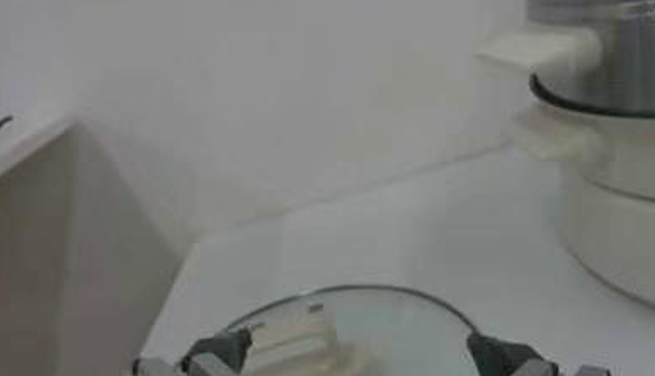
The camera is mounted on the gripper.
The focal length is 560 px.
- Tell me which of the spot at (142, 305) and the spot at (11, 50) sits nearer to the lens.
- The spot at (11, 50)
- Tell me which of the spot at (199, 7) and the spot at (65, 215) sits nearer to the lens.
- The spot at (199, 7)
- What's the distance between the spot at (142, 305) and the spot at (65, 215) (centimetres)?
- 16.7 centimeters
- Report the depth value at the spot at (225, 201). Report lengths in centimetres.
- 74.5 centimeters
